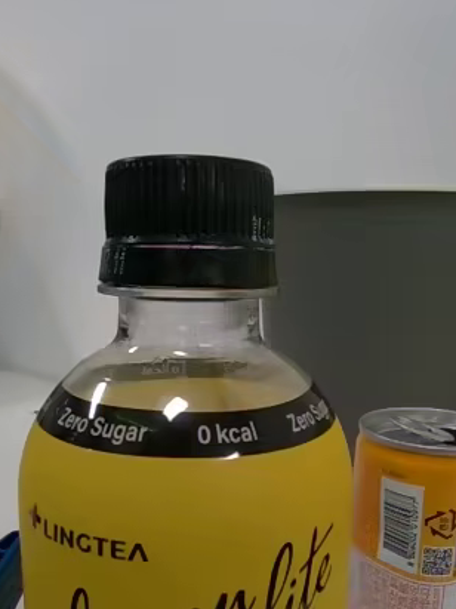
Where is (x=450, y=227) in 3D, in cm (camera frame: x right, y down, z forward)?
(12.1, -4.1, 31.8)

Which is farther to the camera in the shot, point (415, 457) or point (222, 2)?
point (222, 2)

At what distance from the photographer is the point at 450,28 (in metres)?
0.459

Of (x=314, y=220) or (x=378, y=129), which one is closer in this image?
(x=314, y=220)

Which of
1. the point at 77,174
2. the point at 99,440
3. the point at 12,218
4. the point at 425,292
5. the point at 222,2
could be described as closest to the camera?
the point at 99,440

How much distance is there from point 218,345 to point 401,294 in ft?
0.838

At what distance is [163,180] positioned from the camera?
0.090 metres

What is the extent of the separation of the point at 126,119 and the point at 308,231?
0.403 m

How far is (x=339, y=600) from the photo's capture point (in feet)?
0.316

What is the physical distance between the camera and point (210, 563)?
0.263 ft

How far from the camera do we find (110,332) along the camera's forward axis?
743 mm

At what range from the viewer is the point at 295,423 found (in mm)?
90

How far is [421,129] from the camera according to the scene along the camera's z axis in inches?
18.88

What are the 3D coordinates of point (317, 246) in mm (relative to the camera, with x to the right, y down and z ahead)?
(53, -34, 351)

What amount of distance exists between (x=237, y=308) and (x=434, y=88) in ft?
1.443

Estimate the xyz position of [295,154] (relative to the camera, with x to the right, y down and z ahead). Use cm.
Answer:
(6.2, -13.7, 55.3)

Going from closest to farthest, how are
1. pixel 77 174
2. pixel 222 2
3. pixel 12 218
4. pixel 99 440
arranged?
1. pixel 99 440
2. pixel 222 2
3. pixel 77 174
4. pixel 12 218

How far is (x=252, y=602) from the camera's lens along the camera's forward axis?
82mm

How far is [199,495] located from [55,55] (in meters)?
0.771

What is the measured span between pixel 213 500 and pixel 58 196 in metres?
0.746

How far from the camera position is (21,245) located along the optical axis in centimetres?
84.1

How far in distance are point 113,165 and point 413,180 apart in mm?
432
